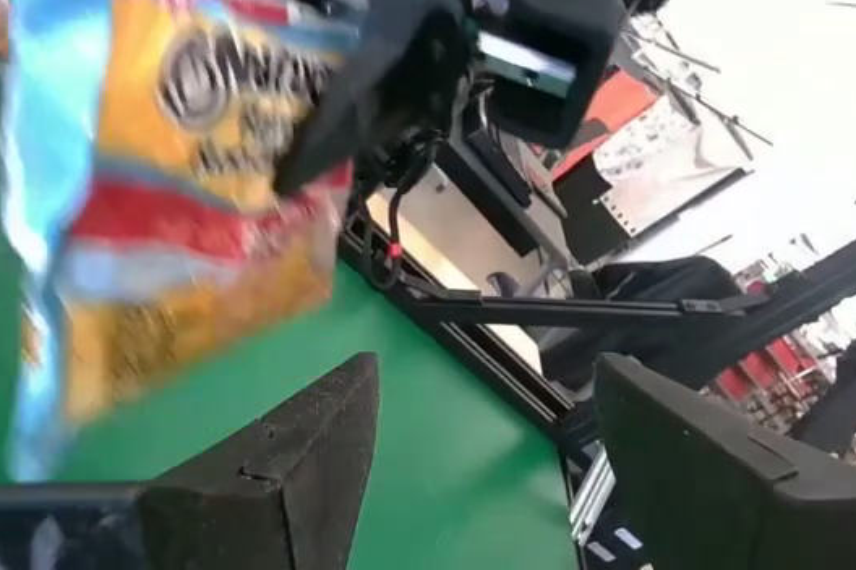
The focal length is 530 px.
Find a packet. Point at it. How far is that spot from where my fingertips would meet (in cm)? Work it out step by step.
Where the fingertips would meet: at (489, 375), depth ≈ 11.0 cm
Packet: at (167, 76), depth ≈ 12.2 cm
Ahead = object depth − fingertip depth = 12.2 − 11.0 = 1.2 cm
Right of the fingertips ≈ -7.4 cm
Down from the fingertips ≈ -6.7 cm
Straight-line distance = √(ahead² + right² + down²) = √(1.2² + (-7.4)² + (-6.7)²) = 10.1 cm
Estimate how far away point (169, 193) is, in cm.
13.3
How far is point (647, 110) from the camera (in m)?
4.025
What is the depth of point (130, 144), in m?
0.121
